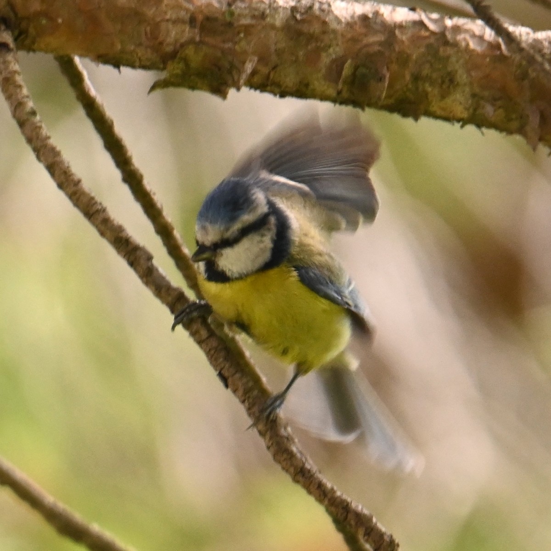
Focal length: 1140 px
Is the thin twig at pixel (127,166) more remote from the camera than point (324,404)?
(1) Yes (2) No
(2)
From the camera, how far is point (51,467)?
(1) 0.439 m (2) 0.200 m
(1)
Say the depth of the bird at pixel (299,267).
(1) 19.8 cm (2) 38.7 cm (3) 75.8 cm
(2)
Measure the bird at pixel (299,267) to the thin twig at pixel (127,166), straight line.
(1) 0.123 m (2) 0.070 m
(2)
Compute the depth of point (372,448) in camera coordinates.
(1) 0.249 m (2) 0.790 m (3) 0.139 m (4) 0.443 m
(4)
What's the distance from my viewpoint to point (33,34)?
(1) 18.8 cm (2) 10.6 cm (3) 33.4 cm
(3)
